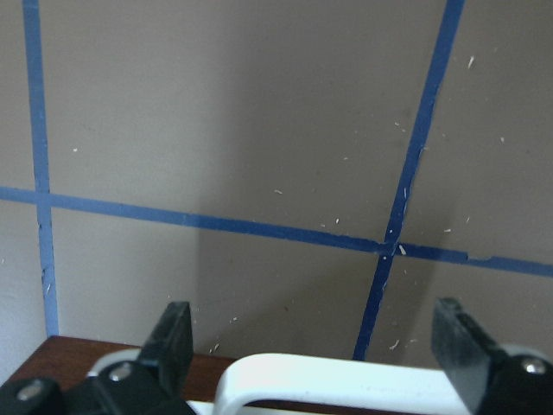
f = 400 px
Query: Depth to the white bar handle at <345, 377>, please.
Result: Estimated at 6.2 inches.
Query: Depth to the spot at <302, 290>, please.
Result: Estimated at 11.6 inches.
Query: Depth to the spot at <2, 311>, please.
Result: Estimated at 12.3 inches.
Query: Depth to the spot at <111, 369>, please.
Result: Estimated at 3.8 inches.
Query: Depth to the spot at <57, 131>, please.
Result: Estimated at 10.3 inches.
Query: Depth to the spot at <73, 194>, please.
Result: Estimated at 10.9 inches.
